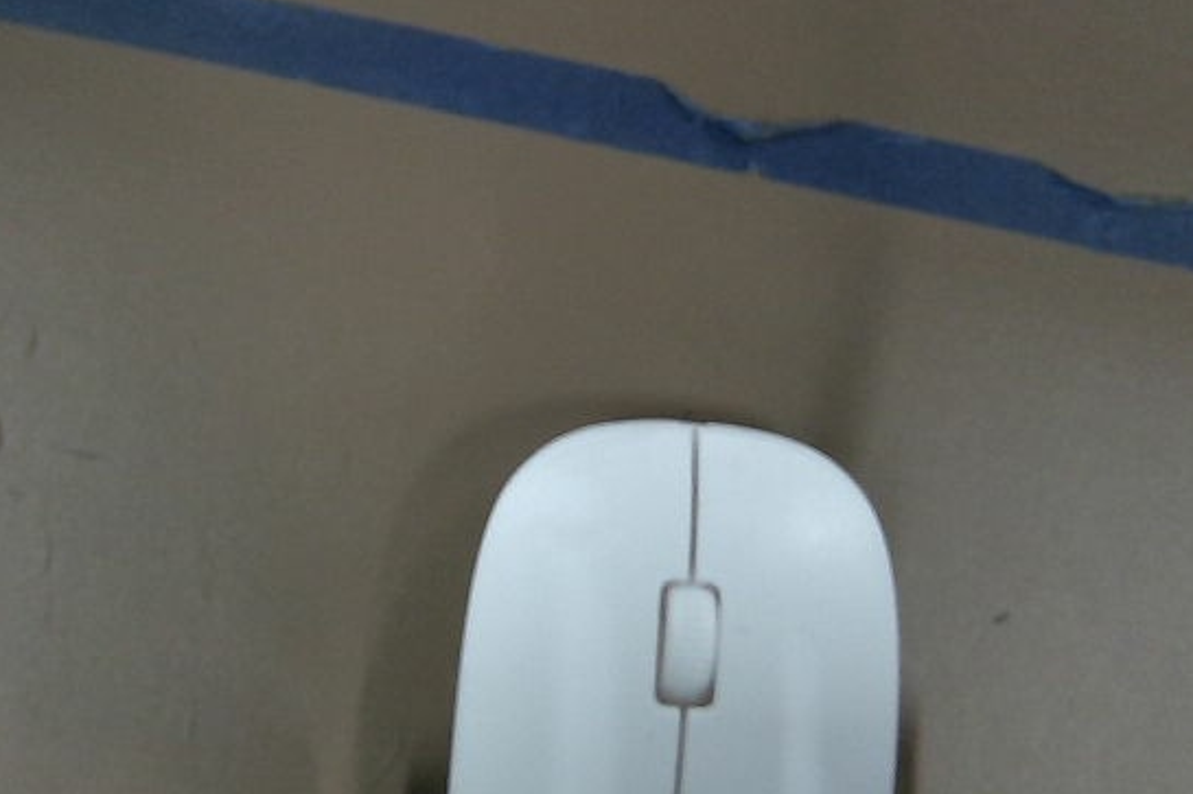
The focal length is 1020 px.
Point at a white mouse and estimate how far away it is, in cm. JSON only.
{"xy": [677, 701], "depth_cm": 13.4}
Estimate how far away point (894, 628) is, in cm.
13.7
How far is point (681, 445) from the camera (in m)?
0.14
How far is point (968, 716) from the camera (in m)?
0.15
